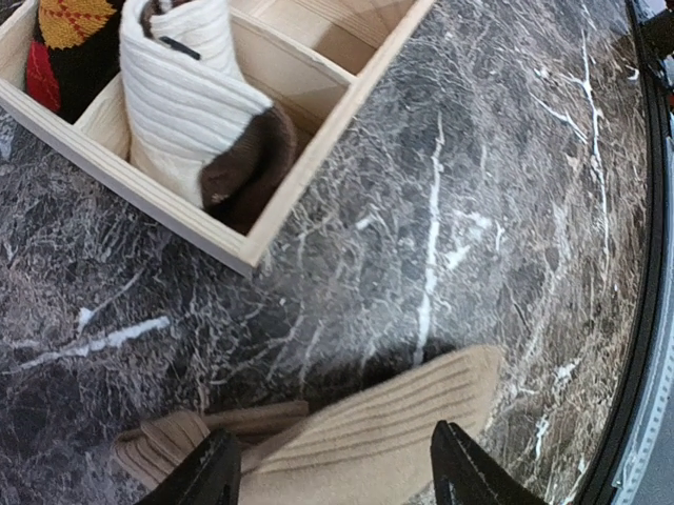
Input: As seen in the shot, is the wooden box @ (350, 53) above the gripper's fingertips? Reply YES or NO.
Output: YES
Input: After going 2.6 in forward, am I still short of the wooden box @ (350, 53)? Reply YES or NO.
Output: YES
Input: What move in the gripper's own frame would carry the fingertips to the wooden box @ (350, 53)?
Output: right by 0.4 in; up by 4.6 in; forward by 6.1 in
